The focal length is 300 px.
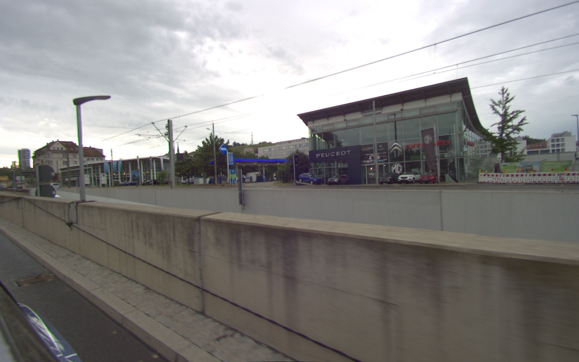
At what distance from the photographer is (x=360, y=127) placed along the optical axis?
4593cm

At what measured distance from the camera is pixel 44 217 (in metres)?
7.47

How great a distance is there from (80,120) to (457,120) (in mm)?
41708

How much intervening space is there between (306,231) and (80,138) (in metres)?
9.86

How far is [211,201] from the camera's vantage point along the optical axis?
18706 mm

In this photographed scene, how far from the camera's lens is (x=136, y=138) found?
28.1 metres

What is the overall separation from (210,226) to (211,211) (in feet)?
3.18

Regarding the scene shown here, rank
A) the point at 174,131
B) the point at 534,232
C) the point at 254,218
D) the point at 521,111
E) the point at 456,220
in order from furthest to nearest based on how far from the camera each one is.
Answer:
the point at 521,111 > the point at 174,131 > the point at 254,218 > the point at 456,220 > the point at 534,232

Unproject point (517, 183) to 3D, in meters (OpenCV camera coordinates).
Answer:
(23.80, 0.32, 30.76)

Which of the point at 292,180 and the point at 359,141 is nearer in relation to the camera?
the point at 359,141

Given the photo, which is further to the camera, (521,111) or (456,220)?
(521,111)

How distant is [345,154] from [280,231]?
115ft

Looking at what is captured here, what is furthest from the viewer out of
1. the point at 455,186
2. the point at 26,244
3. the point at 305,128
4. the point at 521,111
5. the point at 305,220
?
the point at 305,128

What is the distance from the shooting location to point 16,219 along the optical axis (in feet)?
34.1

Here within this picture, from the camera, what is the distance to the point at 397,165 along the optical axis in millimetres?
42884

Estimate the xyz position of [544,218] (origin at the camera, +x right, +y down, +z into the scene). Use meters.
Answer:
(7.23, 1.06, 8.39)

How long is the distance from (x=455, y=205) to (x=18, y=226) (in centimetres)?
1450

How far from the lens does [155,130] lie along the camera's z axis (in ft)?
96.3

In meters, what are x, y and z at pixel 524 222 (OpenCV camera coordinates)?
(6.93, 1.20, 8.70)

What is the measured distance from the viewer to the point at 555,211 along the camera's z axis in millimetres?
8236

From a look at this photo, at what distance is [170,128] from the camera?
30464 millimetres

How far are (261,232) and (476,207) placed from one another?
32.4 feet

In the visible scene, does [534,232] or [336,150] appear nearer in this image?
[534,232]
